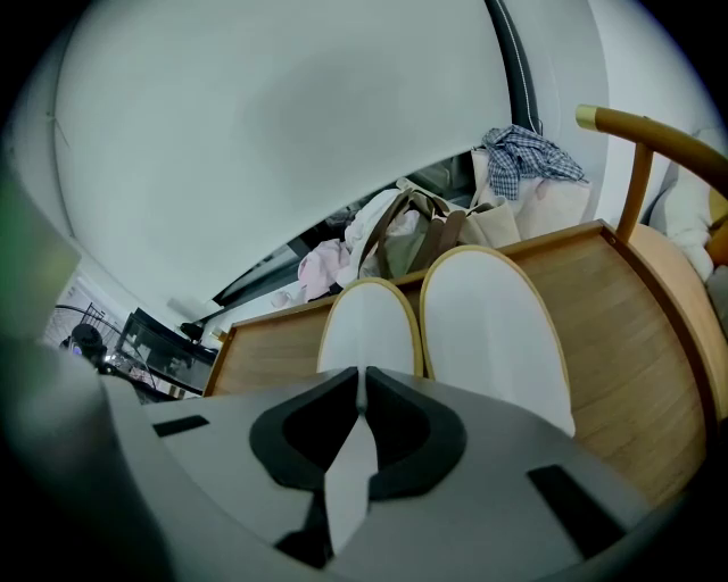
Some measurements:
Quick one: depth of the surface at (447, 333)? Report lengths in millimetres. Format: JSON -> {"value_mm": 128}
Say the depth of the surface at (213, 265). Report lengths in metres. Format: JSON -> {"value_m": 0.653}
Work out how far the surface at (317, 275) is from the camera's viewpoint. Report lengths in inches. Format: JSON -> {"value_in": 24.1}
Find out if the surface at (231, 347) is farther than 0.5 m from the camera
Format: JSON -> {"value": false}
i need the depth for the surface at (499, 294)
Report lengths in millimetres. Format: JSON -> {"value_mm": 127}
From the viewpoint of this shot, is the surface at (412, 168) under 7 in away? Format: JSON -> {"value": false}
